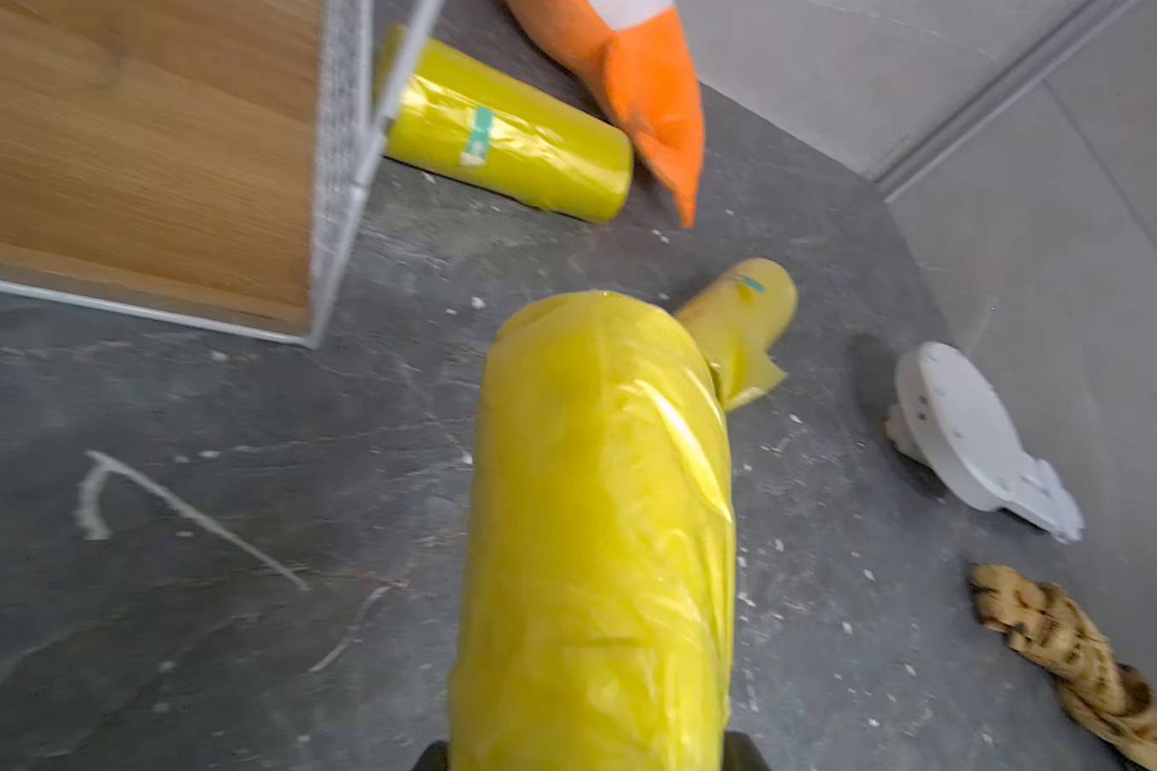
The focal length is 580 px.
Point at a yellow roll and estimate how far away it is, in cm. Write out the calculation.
Position in the image: (593, 538)
Edges: (463, 613), (733, 635)
Apparent span = √((733 - 463)² + (635 - 613)²) = 271 px
True span ≈ 4.2 cm
Depth = focal length × true span / apparent span = 580 × 4.2 / 271 = 9.0 cm
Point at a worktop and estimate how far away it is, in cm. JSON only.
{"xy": [34, 672], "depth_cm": 14.1}
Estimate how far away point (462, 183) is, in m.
0.300
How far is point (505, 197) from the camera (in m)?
0.314
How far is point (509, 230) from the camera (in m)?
0.306
